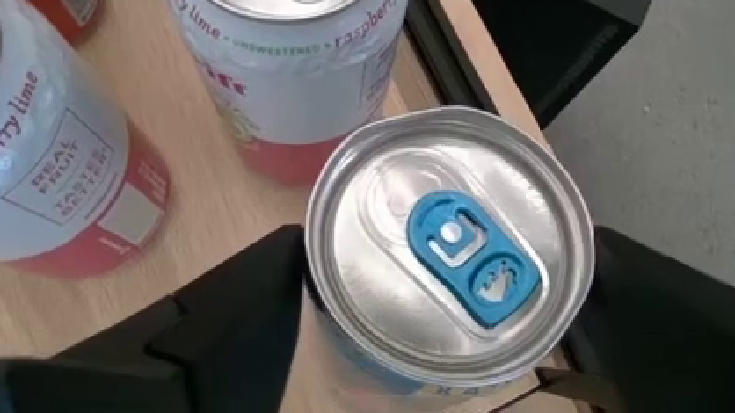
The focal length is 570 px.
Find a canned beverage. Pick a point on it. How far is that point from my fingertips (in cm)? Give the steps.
Where the fingertips would meet: pixel (448, 251), depth ≈ 10.9 cm
Canned beverage: pixel (449, 227), depth ≈ 9.6 cm
Ahead = object depth - fingertip depth = 9.6 - 10.9 = -1.3 cm
Right of the fingertips ≈ -0.1 cm
Down from the fingertips ≈ -0.6 cm
Total distance = √(ahead² + right² + down²) = √((-1.3)² + (-0.1)² + (-0.6)²) = 1.4 cm
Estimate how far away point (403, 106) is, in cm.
27.0
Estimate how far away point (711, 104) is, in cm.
134.5
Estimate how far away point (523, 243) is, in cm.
9.8
